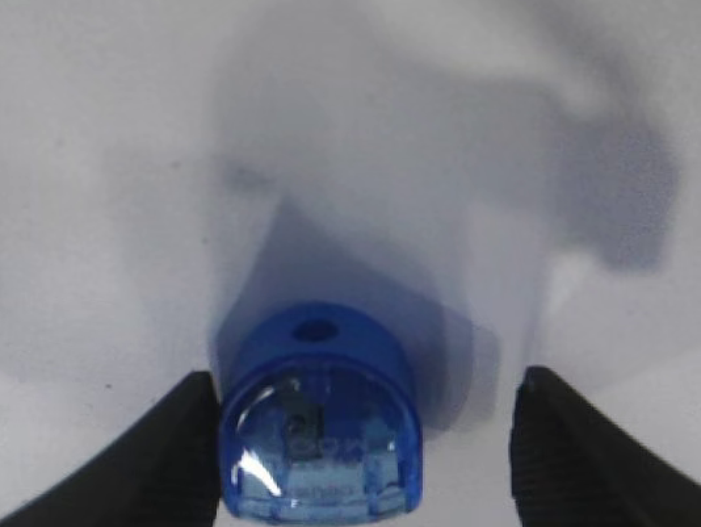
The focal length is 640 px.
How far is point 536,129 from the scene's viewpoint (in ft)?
0.35

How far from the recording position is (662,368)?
12.4cm

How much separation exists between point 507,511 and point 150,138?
10.5 cm

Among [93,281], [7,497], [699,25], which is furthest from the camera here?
[7,497]

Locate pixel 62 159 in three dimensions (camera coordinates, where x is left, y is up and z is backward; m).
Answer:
(0.048, 0.017, -0.110)

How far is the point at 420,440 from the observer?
114 millimetres

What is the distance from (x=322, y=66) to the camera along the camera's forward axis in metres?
0.10

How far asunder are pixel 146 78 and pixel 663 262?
9.5cm

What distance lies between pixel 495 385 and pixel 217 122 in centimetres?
7.2

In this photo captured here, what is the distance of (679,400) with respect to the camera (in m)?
0.13

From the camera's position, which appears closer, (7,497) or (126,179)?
(126,179)

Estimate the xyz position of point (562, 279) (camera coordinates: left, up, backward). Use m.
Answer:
(-0.039, -0.003, -0.117)

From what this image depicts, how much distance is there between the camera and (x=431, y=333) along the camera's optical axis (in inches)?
4.81

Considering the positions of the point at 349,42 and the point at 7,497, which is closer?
the point at 349,42

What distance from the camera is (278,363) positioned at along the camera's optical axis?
0.10 m

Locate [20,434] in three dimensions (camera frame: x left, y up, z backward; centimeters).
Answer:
(6.6, -3.4, -13.4)

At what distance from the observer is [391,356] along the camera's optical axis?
11.6 centimetres

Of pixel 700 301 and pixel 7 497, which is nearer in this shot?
pixel 700 301

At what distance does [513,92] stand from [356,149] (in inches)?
1.07

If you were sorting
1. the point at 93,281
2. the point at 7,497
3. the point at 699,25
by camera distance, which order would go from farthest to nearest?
the point at 7,497
the point at 93,281
the point at 699,25

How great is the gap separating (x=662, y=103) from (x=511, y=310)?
4.4 centimetres

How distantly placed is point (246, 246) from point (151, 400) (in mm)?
39

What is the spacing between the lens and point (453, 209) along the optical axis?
112mm
